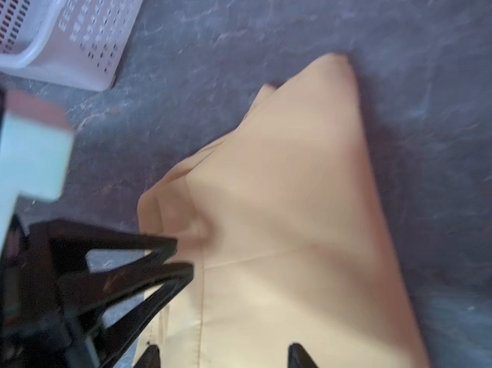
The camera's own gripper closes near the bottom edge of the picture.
does the white perforated basket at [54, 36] fall within 13 centimeters of gripper tips
(Y/N)
N.
